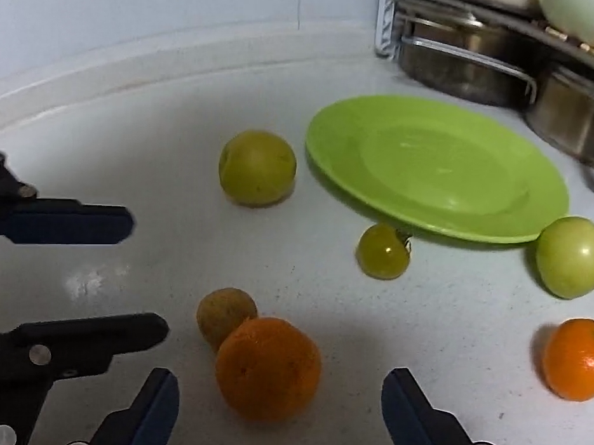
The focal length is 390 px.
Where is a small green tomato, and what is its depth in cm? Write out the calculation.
Location: (383, 252)
Opposite edges: (359, 242), (408, 264)
Apparent span = sqrt((408 - 359)^2 + (264 - 242)^2) = 54 px
Physical span ≈ 2.9 cm
Distance from the camera = focal length * physical span / apparent span = 390 * 2.9 / 54 = 20.9 cm
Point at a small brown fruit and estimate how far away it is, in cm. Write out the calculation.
Location: (223, 317)
Opposite edges: (201, 334), (245, 292)
Apparent span = sqrt((245 - 201)^2 + (334 - 292)^2) = 61 px
Physical span ≈ 2.7 cm
Distance from the camera = focal length * physical span / apparent span = 390 * 2.7 / 61 = 17.3 cm
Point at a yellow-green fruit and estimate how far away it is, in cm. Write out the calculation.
Location: (257, 167)
Opposite edges: (218, 168), (297, 168)
Apparent span = 297 - 218 = 79 px
Physical span ≈ 4.9 cm
Distance from the camera = focal length * physical span / apparent span = 390 * 4.9 / 79 = 24.2 cm
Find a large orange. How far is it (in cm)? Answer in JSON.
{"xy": [267, 367], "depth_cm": 13.5}
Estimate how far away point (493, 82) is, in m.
0.390
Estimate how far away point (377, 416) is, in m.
0.154
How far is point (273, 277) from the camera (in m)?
0.210
